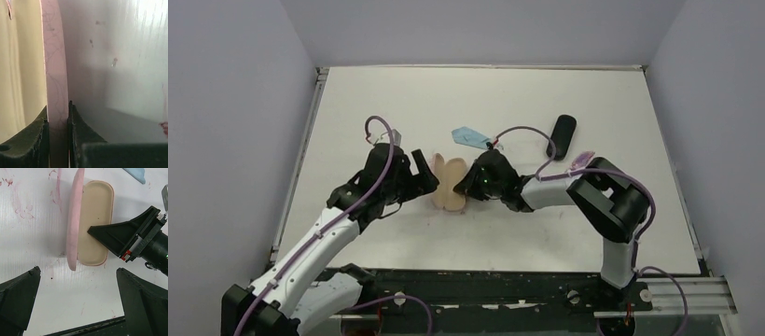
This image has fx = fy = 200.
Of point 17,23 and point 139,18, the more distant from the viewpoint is point 17,23.
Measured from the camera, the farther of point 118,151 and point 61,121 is point 61,121.
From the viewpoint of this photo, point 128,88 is twelve centimetres away.
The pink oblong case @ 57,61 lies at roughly ten centimetres from the camera.
